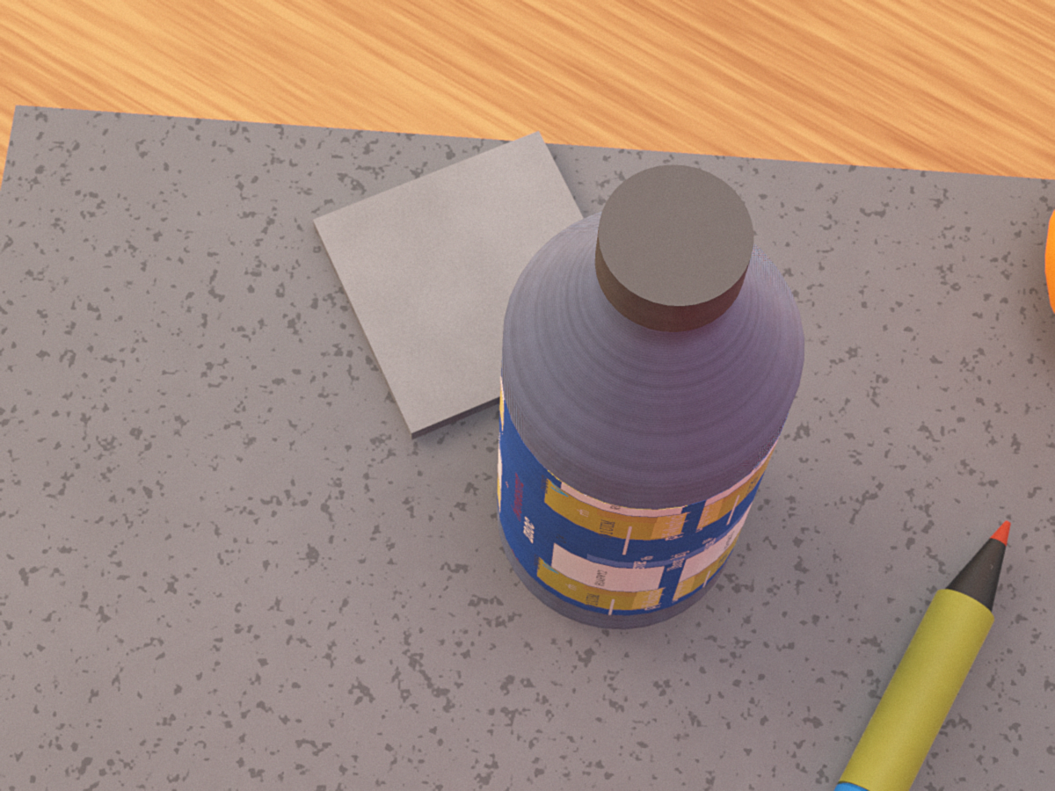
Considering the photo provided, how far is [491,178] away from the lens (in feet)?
1.932

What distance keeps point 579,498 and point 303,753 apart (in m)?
0.128

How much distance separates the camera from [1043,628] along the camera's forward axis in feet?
1.808

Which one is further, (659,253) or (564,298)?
(564,298)

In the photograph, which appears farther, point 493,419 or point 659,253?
point 493,419

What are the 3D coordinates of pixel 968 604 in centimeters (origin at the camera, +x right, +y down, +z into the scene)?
(11.5, 5.4, 53.6)

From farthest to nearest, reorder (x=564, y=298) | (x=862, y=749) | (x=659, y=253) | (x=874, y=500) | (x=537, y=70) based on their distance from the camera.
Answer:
1. (x=537, y=70)
2. (x=874, y=500)
3. (x=862, y=749)
4. (x=564, y=298)
5. (x=659, y=253)

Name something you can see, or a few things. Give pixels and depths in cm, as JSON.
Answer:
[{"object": "bottle", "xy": [642, 399], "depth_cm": 41.9}]

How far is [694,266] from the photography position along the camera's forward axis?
1.287ft

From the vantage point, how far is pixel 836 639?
0.549 metres

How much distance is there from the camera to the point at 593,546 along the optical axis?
481mm

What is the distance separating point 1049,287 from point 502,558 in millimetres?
165

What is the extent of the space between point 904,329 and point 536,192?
111mm

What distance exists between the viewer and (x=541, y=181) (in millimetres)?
589

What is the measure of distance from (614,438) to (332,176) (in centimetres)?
19.7

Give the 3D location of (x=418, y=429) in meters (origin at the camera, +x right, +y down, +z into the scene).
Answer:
(-0.030, 0.009, 0.561)

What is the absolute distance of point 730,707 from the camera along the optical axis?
21.31 inches

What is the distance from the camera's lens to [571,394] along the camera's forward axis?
42.6 cm
